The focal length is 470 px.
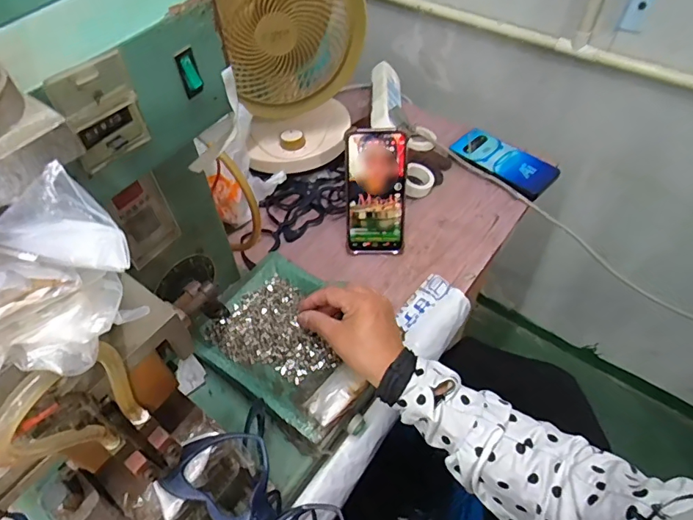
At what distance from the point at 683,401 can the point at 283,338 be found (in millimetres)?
1204

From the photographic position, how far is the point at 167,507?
29.7cm

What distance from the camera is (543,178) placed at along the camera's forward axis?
717 millimetres

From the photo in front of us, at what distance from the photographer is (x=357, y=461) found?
496 millimetres

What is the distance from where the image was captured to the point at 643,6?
72.3cm

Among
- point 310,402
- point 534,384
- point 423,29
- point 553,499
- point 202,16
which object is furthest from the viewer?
point 423,29

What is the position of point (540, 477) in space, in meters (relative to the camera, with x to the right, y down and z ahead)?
(0.159, 0.179, 0.388)

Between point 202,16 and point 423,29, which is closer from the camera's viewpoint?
point 202,16

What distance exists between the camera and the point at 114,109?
261mm

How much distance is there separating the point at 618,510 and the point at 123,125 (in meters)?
0.40

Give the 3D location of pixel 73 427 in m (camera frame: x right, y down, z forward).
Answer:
(-0.139, 0.085, 0.232)

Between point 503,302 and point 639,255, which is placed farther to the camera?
point 503,302

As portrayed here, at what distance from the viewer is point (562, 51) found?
31.93 inches

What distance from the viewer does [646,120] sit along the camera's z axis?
818mm

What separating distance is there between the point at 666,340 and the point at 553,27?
0.76 m

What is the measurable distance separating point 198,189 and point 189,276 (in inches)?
3.52

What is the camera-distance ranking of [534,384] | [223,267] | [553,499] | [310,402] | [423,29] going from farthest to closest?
[423,29]
[534,384]
[223,267]
[310,402]
[553,499]

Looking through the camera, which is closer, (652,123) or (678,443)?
(652,123)

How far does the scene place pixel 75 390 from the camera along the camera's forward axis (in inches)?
9.12

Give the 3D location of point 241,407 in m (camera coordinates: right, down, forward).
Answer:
(-0.110, 0.154, 0.484)

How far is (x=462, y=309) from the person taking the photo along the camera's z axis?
0.61 m

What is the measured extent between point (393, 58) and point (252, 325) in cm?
80.3

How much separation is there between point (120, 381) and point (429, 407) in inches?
10.23
